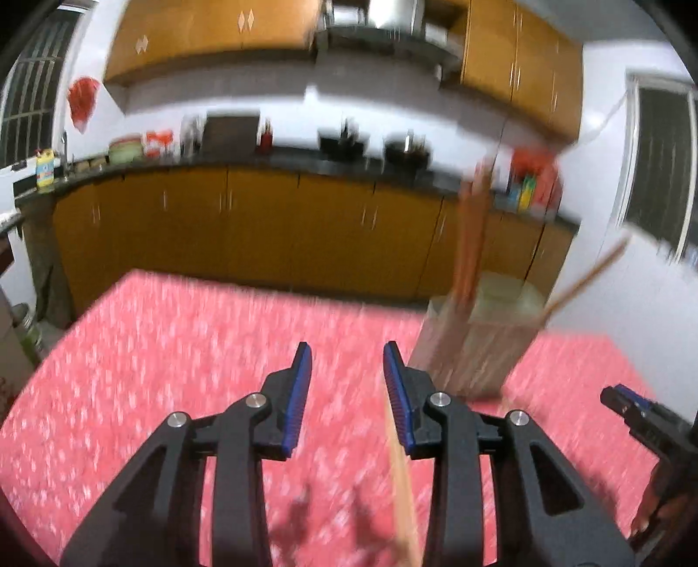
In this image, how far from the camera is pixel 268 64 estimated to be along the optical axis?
1332 mm

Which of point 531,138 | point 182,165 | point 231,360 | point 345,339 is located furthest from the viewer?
point 531,138

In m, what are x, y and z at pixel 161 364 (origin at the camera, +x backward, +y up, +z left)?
(-0.264, -0.099, 0.233)

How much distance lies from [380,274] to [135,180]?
5.219 ft

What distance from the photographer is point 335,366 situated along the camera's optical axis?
333 millimetres

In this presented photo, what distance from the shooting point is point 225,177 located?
1196 mm

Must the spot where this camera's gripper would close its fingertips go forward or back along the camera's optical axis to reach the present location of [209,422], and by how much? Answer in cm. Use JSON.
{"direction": "back", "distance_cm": 6.2}

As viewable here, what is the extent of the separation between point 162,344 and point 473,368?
1.277ft

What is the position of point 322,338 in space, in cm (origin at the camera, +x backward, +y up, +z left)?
(-37.5, -7.6, 3.7)

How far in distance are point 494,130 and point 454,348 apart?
211.0cm

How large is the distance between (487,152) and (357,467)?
7.134 feet

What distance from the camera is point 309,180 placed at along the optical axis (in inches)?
48.98

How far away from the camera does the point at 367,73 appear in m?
1.410

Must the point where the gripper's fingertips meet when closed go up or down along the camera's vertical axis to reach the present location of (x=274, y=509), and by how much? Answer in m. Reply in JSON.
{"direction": "down", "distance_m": 0.156}

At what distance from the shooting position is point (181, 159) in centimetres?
123.6

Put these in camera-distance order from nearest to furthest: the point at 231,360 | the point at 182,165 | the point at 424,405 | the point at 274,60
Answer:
the point at 424,405 < the point at 231,360 < the point at 182,165 < the point at 274,60

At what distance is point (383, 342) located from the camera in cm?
38.8

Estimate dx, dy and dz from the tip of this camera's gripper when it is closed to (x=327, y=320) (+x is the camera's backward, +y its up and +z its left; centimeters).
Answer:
(-28.1, -2.0, 3.1)

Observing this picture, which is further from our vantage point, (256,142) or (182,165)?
(256,142)

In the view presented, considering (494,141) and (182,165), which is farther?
(494,141)

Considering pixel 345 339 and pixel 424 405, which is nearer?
pixel 424 405

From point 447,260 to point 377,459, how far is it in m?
1.430

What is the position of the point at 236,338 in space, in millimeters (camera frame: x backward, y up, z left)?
(-340, -73, 153)

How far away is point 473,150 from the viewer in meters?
1.681

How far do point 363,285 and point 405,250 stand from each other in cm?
31.6

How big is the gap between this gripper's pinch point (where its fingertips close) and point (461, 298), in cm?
12.8

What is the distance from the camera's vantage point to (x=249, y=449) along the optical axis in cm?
5.7
